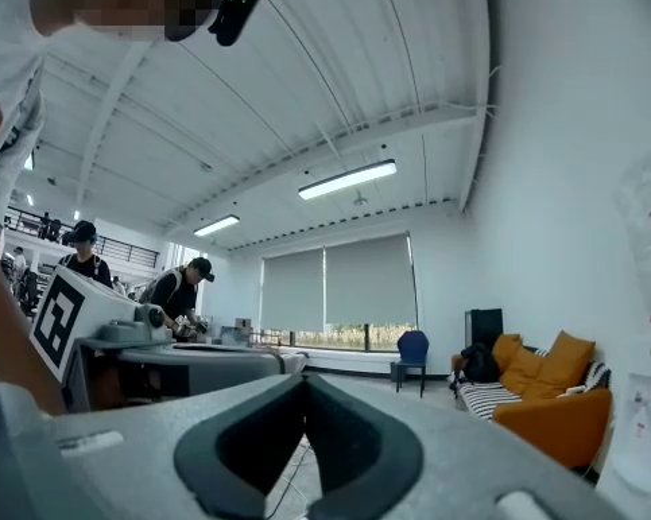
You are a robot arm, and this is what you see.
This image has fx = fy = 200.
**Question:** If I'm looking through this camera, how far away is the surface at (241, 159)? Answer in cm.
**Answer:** 232.9

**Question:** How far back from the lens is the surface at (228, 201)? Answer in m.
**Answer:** 2.875

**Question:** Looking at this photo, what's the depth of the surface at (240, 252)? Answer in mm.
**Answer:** 5151

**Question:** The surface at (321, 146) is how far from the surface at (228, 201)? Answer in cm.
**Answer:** 163.7

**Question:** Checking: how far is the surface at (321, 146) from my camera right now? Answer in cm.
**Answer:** 224.1

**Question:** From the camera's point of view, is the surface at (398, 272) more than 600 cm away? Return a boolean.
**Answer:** False

